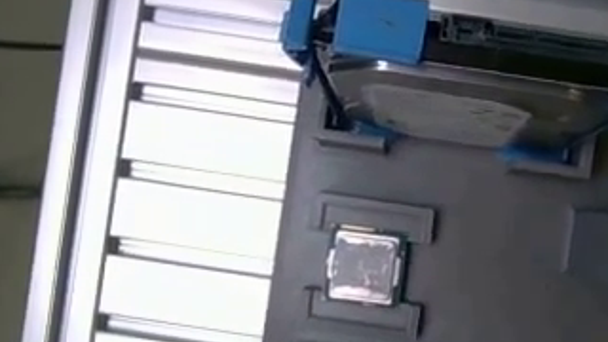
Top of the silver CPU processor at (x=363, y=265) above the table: 0.020 m
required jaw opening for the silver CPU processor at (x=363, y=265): 0.035 m
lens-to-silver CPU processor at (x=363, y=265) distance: 0.359 m
